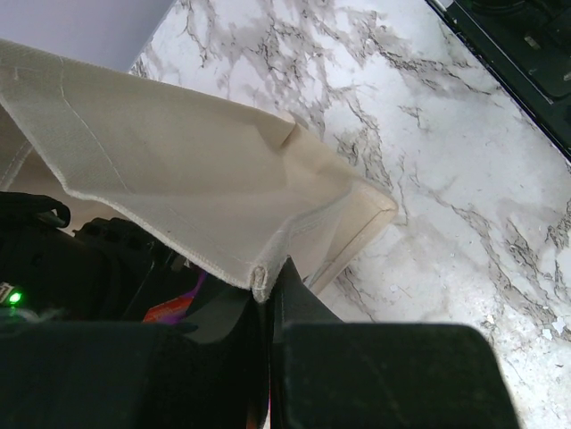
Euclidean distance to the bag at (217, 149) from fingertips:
11.8 cm.
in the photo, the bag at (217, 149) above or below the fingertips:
Above.
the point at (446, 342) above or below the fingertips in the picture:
Below.
